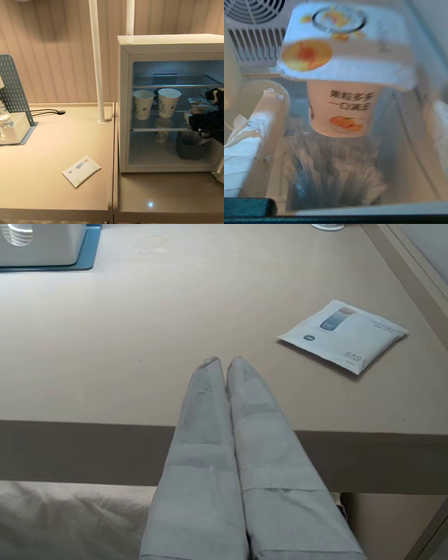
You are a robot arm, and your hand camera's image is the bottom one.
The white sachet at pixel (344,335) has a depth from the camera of 52.3 cm.
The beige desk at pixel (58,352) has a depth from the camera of 47.6 cm.
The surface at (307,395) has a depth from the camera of 44.7 cm.
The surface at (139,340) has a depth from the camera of 50.1 cm.
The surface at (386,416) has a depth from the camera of 43.3 cm.
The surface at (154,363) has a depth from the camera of 47.2 cm.
